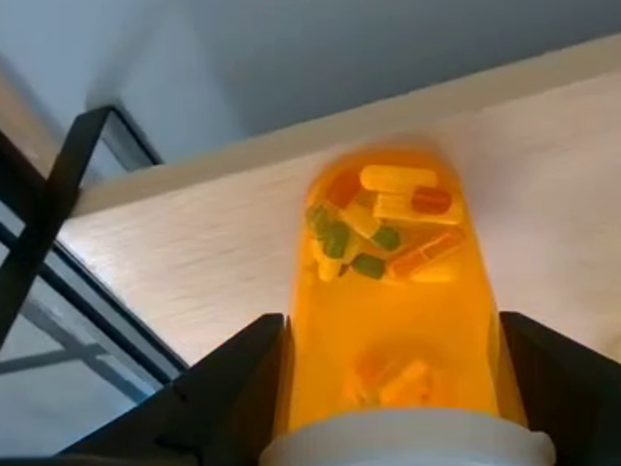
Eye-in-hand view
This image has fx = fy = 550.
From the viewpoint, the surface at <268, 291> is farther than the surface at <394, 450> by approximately 8.8cm.
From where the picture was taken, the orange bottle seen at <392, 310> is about 8.7cm away.
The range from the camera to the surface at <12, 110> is 16.6cm.
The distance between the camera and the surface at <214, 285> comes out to 15.1cm.
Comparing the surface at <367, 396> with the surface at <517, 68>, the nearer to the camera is the surface at <367, 396>.
